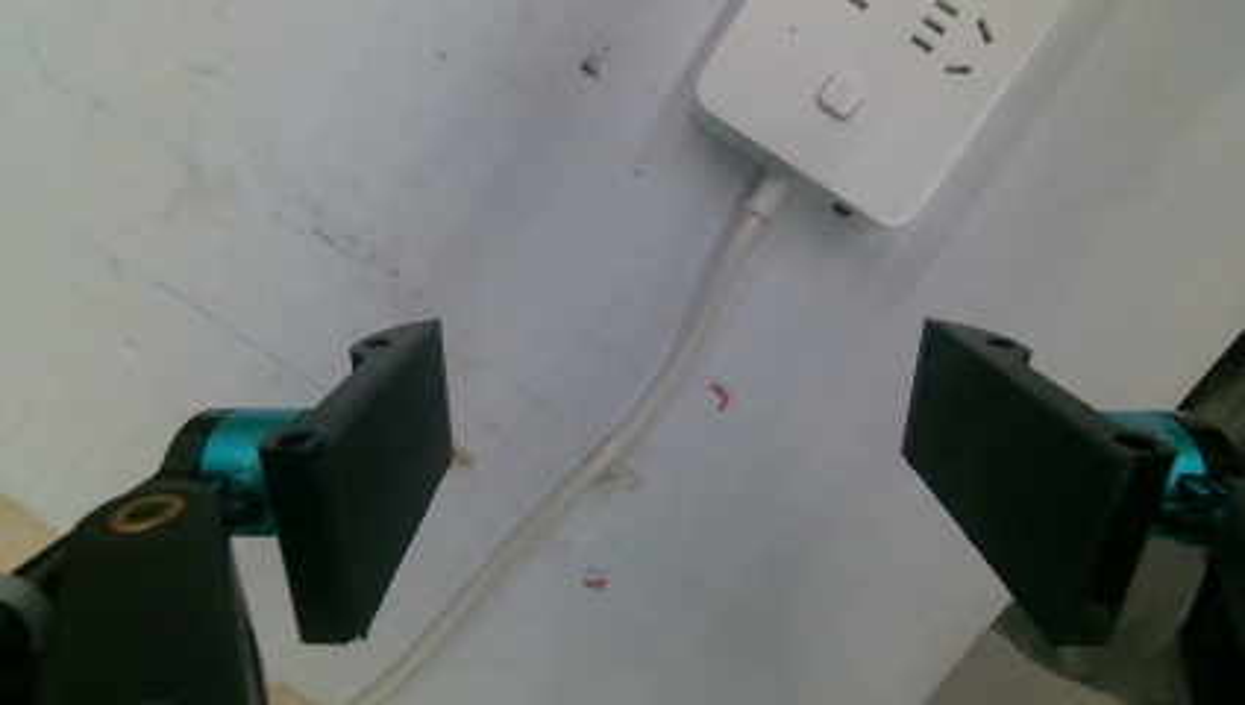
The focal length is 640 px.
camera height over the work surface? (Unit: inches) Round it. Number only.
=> 10
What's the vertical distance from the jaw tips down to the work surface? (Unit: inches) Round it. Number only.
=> 6
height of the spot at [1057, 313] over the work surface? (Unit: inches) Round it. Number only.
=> 0
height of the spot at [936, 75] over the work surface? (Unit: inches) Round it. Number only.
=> 1
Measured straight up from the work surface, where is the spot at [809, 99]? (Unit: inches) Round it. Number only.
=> 1
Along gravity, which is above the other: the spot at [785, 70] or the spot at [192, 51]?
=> spot at [785, 70]
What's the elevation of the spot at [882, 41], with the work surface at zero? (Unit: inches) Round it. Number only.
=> 1
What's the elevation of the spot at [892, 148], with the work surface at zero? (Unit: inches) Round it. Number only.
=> 1
